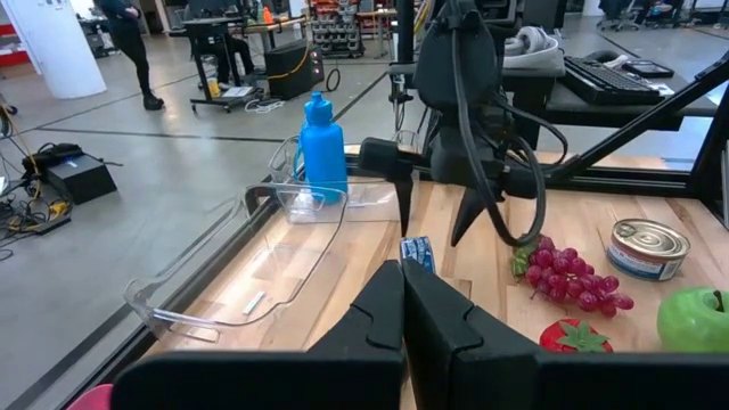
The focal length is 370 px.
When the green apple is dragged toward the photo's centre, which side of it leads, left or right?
left
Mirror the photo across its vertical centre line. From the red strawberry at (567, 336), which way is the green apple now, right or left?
left
